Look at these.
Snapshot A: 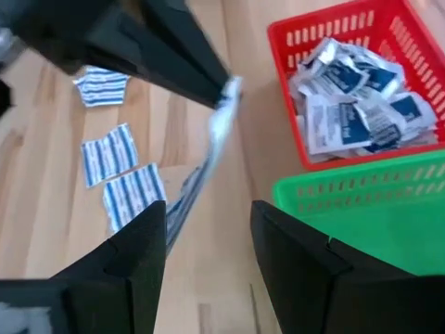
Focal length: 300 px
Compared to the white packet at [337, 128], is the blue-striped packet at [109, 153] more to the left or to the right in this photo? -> Left
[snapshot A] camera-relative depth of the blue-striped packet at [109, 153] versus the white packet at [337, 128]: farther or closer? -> Farther
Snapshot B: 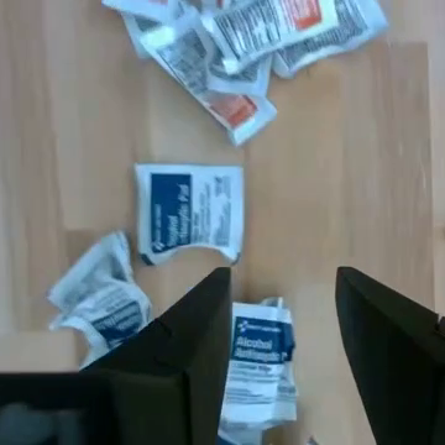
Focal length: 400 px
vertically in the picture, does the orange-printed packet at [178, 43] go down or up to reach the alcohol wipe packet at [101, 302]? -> Down
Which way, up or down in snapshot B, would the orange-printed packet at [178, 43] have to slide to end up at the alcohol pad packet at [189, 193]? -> Down
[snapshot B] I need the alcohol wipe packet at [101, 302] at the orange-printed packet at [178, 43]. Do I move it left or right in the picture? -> Right
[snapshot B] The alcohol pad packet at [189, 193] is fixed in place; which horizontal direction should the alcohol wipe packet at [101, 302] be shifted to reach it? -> Right
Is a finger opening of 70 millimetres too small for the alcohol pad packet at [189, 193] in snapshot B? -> No
